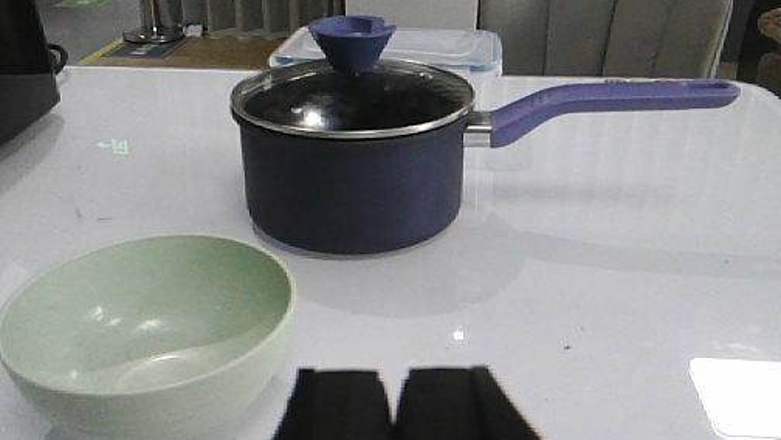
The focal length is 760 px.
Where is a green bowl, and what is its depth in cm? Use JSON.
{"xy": [144, 333], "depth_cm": 44.7}
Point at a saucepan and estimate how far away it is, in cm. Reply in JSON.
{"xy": [354, 152], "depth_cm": 48.2}
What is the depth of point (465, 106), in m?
0.528
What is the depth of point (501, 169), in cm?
66.4
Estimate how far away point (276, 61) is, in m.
0.704
